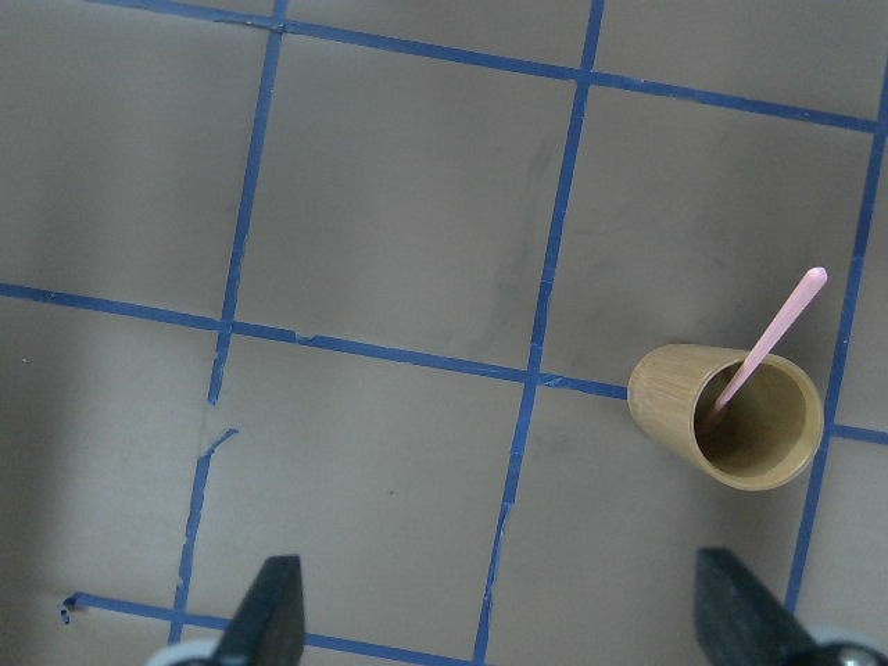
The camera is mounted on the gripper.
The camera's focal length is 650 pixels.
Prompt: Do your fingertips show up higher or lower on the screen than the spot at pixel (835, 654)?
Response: higher

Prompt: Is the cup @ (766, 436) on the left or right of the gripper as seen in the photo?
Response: right

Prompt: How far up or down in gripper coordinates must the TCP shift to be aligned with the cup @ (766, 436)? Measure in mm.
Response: down by 36 mm

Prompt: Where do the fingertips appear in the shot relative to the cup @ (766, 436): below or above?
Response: below

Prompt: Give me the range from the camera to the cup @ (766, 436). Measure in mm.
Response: 424 mm

